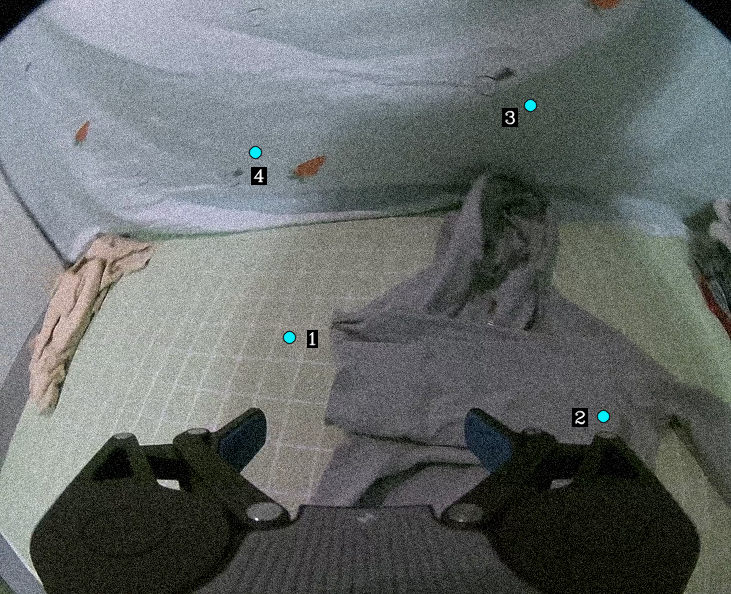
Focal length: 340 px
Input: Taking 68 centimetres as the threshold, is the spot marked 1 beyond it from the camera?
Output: No
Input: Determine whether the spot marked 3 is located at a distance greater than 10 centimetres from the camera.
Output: Yes
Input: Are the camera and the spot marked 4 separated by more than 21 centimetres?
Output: Yes
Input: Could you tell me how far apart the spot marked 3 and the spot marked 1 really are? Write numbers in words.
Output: Forty-one centimetres
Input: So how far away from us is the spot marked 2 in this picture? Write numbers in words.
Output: Twenty-six centimetres
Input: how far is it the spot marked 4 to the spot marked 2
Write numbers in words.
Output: Fifty-four centimetres
